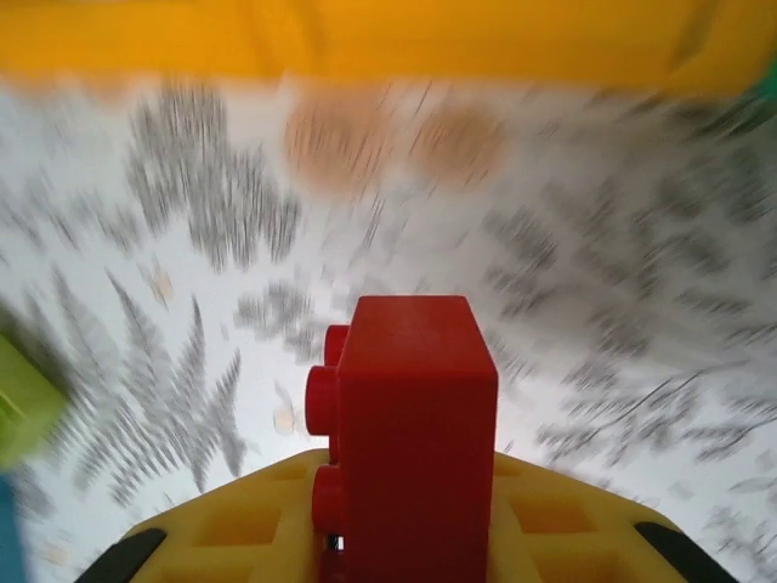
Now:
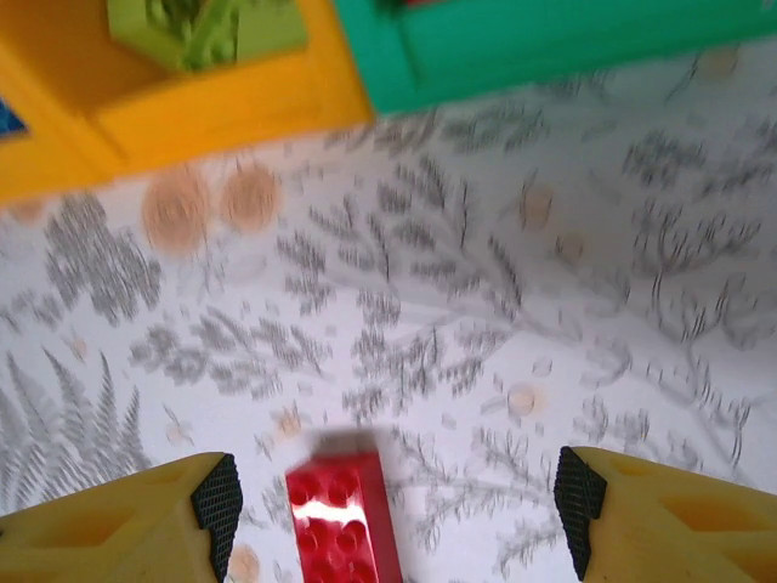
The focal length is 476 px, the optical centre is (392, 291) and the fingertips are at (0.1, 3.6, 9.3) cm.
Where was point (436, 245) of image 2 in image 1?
[729, 272]
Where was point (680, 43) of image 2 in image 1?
out of view
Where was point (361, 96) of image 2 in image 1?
[765, 53]
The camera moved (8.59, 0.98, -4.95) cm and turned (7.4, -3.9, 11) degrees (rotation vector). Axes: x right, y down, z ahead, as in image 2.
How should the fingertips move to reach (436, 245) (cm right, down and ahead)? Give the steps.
Same point in image 1: (729, 272)
Lens distortion: small
Without the rotation = (729, 272) rotated by (-7.4, 3.9, -11) degrees = (773, 264)
Parallax in x = 773 - 436 = 337 px
Pixels from centre = 773 - 392 = 381 px
Depth = (focal length * move right - pixels from centre * move ahead) / parallax = (476 * 8.59 - 381 * (-4.95)) / 337 = (4088.84 - (-1885.95)) / 337 = 5974.79 / 337 = 17.7 cm
Right of the camera = (x - centre x) * depth / focal length = (436 - 392) * 17.7 / 476 = 1.6 cm
Down from the camera = (y - centre y) * depth / focal length = (245 - 291) * 17.7 / 476 = -1.7 cm
From the fingertips = (right, down, depth) - fingertips = (1.6, -1.7, 17.7) - (0.1, 3.6, 9.3) = (1.5, -5.3, 8.4) cm
Between the fingers? no
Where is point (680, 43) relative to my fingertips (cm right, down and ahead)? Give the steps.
Same point in image 1: out of view, so can't triangulate
Depth by eye ≈ 12.2 cm
Right of the camera ≈ 7.5 cm
Down from the camera ≈ -6.5 cm
From the fingertips = (right, down, depth) - fingertips = (7.5, -6.5, 12.2) - (0.1, 3.6, 9.3) = (7.4, -10.1, 2.9) cm
Between the fingers? no
